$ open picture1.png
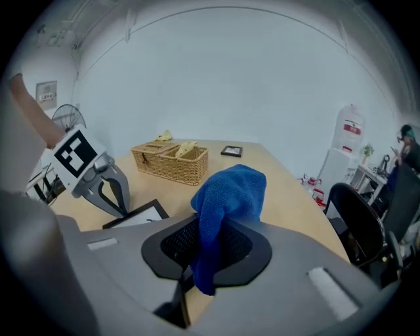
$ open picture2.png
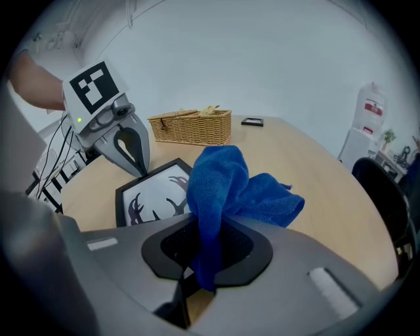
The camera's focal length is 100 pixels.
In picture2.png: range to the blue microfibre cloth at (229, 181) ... 99 mm
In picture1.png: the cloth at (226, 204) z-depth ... 86 mm
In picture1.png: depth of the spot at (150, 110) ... 839 mm
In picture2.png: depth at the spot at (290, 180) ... 144 mm
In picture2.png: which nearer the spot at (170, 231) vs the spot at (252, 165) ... the spot at (170, 231)
